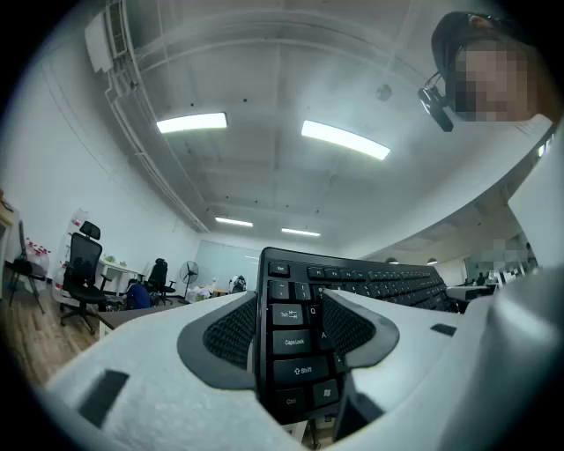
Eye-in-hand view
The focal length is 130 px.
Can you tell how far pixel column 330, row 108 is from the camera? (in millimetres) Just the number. 1639
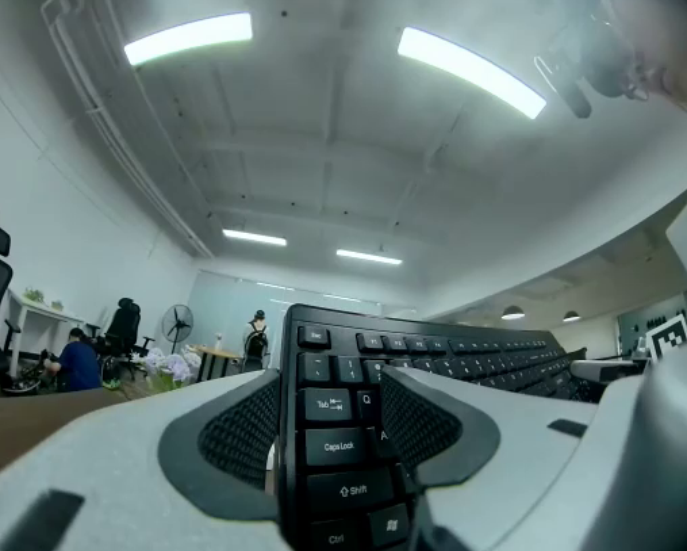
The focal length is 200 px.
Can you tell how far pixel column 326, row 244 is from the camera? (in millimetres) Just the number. 4471
